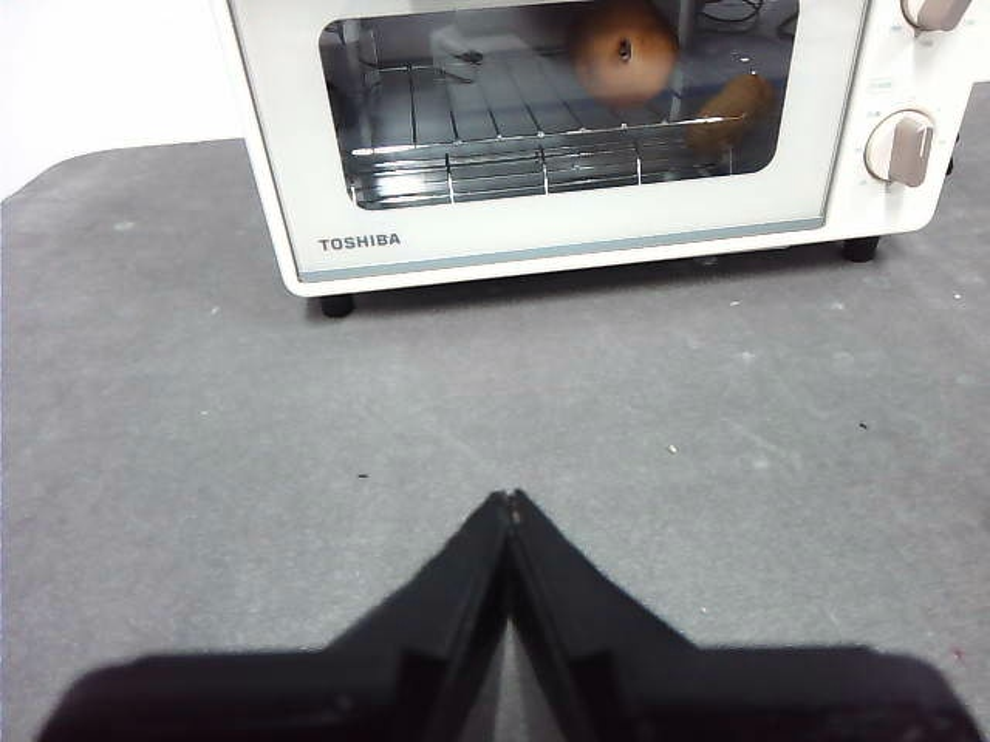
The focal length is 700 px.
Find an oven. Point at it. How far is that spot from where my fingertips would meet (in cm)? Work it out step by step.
Where the fingertips would meet: at (512, 540), depth ~ 12.3 cm
Oven: at (466, 249), depth ~ 37.9 cm
Ahead = object depth - fingertip depth = 37.9 - 12.3 = 25.6 cm
Right of the fingertips ~ -2.3 cm
Down from the fingertips ~ -9.6 cm
Total distance = sqrt(ahead**2 + right**2 + down**2) = sqrt(25.6**2 + (-2.3)**2 + (-9.6)**2) = 27.4 cm
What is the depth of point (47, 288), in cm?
46.3
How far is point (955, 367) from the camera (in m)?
0.34
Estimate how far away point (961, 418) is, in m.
0.31
